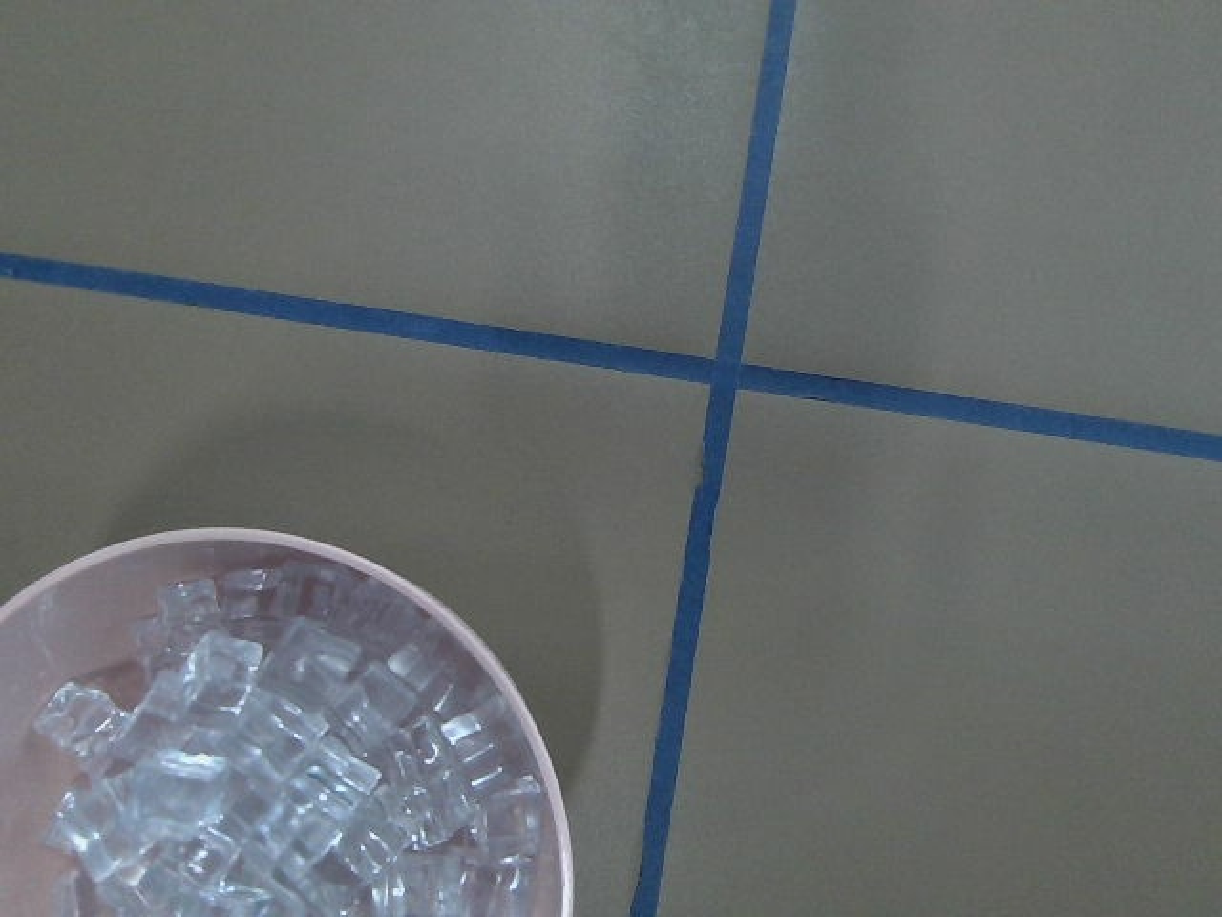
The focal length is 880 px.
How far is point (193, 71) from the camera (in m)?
0.355
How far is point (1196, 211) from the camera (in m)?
0.343
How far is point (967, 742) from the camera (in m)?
0.339
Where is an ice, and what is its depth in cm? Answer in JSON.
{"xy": [79, 717], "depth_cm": 29.7}
